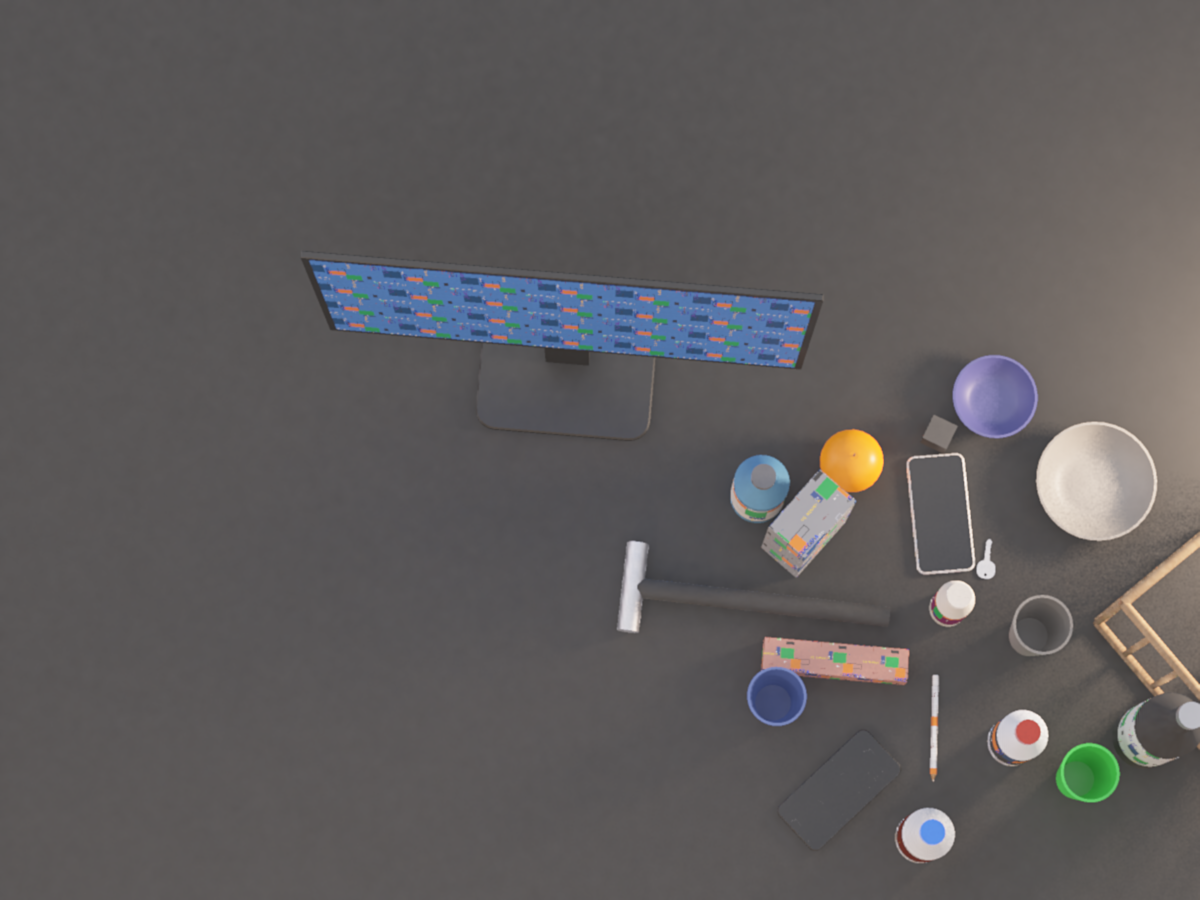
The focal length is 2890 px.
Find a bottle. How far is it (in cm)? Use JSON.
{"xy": [759, 488], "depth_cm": 347.8}
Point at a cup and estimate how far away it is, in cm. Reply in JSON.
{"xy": [776, 696], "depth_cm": 356.8}
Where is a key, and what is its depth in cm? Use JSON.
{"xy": [986, 564], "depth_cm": 359.9}
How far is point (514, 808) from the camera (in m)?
3.547
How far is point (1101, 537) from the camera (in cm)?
357.1
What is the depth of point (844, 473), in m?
3.557
